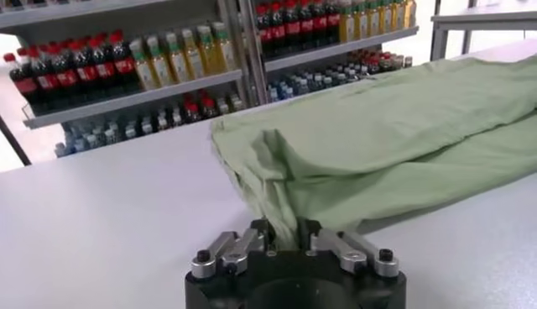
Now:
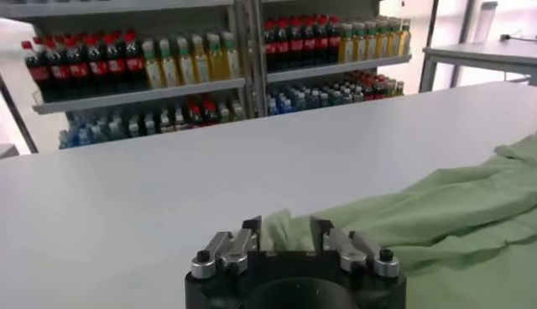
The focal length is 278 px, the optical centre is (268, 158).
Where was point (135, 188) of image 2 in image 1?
[108, 205]
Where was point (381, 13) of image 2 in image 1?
out of view
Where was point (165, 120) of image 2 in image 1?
[163, 122]
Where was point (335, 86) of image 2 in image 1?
[338, 68]
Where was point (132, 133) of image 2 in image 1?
[129, 138]
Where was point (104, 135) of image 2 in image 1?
[100, 143]
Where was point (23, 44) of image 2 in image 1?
[6, 56]
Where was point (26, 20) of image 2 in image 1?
[11, 32]
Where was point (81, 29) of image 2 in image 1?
[67, 36]
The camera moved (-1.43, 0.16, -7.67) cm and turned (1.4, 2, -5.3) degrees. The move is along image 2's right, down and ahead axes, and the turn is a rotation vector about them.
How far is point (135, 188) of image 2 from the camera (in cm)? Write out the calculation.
Match in image 1: (108, 205)
Lens distortion: small
Corrected for the turn = (108, 205) rotated by (-1.4, -2, 5.3) degrees = (90, 197)
Shift in x = 90 - 135 = -45 px
Pixels from centre = 90 - 268 = -178 px
Depth = (focal length · move right - pixels from centre · move ahead) / shift = (278 · (-1.43) - (-178) · (-7.67)) / (-45) = (-397.54 - 1365.26) / (-45) = -1762.8 / (-45) = 39.2 cm
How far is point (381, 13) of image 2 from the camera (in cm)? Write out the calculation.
Match in image 1: out of view, so can't triangulate
Depth ≈ 179.2 cm
